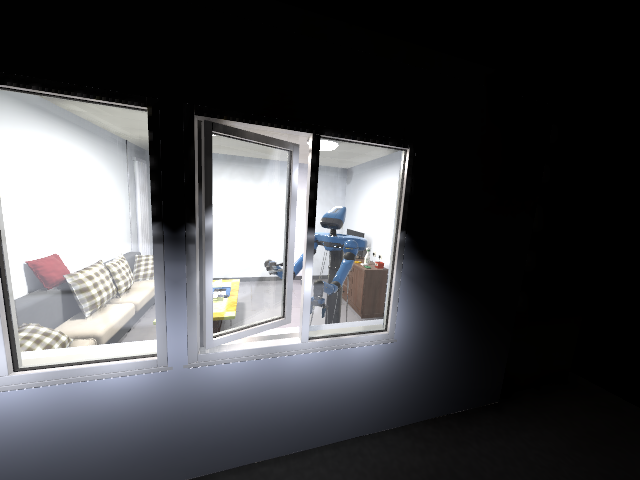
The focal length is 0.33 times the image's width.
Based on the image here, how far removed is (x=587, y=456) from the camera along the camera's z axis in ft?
5.725

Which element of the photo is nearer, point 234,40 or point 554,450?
point 234,40

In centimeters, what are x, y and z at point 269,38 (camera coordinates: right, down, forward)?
(-25.9, -103.2, 119.5)

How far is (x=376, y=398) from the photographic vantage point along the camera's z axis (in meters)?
1.766

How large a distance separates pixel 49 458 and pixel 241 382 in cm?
97.4

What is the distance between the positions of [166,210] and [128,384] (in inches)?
37.99

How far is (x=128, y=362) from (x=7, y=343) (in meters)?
0.499

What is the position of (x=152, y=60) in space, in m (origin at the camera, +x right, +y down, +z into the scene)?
(-0.771, -0.826, 1.074)

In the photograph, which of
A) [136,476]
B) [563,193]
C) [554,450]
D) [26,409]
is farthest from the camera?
[563,193]

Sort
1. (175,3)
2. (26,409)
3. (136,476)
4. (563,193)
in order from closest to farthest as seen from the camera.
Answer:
(175,3), (26,409), (136,476), (563,193)

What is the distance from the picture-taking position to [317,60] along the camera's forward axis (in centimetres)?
127.7

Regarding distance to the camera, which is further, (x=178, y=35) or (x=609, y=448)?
(x=609, y=448)

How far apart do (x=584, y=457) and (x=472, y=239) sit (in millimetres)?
1807

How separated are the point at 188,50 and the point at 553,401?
12.986ft

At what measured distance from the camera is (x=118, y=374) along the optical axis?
123.6 centimetres

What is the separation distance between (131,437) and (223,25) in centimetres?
222.8

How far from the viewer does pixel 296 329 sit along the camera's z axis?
6.001 ft

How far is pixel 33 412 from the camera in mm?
1154

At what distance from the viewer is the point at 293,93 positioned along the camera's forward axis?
126.8cm

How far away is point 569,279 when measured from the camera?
229.9cm

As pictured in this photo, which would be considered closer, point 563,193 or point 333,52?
point 333,52

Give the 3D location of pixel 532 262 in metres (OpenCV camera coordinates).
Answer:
(1.917, 0.203, 2.106)

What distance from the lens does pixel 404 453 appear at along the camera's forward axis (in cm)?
168.3
